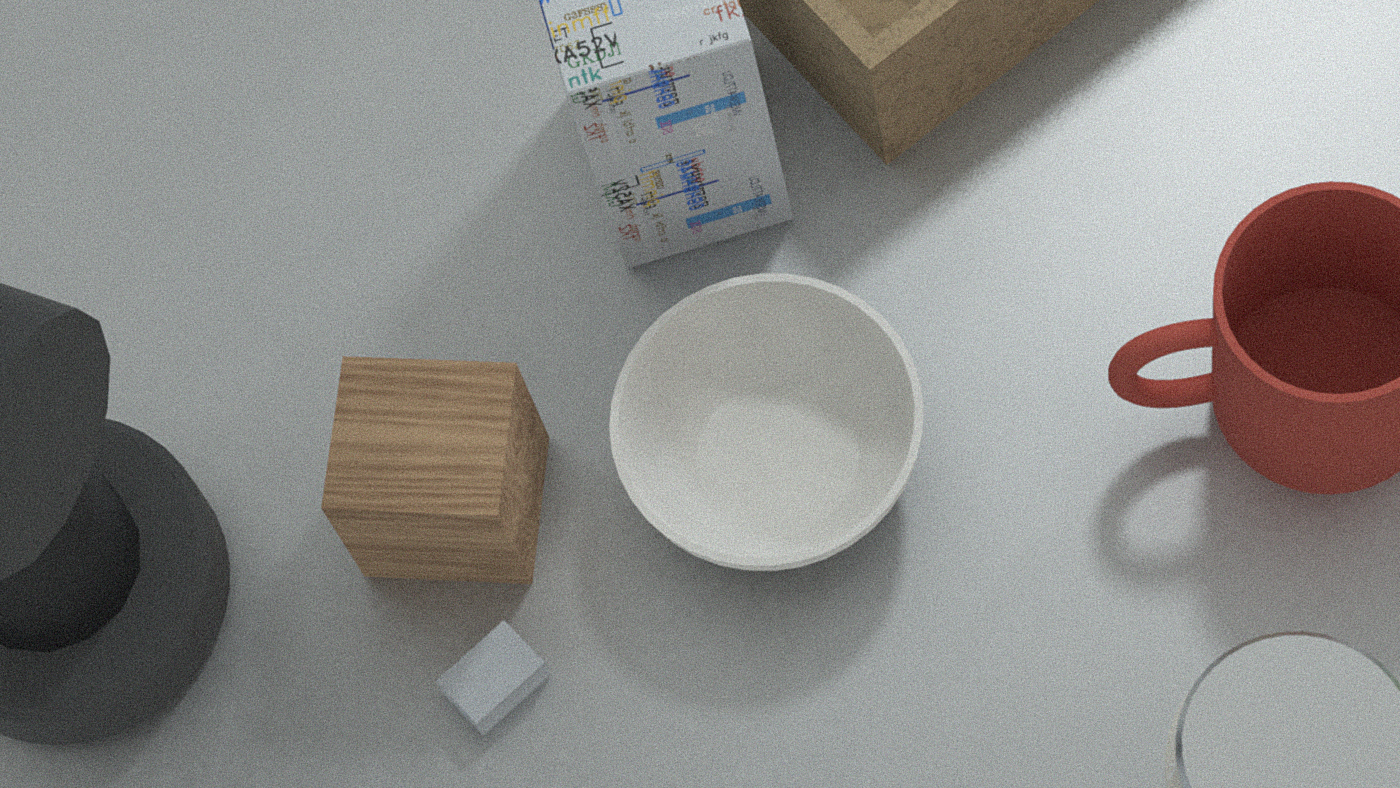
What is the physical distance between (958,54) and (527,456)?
212mm

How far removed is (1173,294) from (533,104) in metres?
0.251

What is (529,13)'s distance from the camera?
4.385 ft

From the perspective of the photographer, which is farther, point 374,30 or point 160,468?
point 374,30

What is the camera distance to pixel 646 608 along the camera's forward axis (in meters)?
1.238

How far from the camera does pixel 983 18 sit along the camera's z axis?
4.113ft

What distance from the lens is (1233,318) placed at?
1231 millimetres

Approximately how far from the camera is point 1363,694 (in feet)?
3.416

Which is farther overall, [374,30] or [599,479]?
[374,30]

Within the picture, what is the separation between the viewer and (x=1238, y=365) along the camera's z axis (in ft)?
3.811

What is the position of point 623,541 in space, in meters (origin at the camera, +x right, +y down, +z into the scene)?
(-0.027, 0.052, 1.249)

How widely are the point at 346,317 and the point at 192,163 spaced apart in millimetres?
91

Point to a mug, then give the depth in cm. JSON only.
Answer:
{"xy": [1303, 331], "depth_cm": 124.3}

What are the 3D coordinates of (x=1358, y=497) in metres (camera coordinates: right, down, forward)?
(0.228, 0.036, 1.221)

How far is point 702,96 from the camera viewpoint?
118.8 cm

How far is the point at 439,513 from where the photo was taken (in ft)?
3.895

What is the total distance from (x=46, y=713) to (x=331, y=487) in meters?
0.129
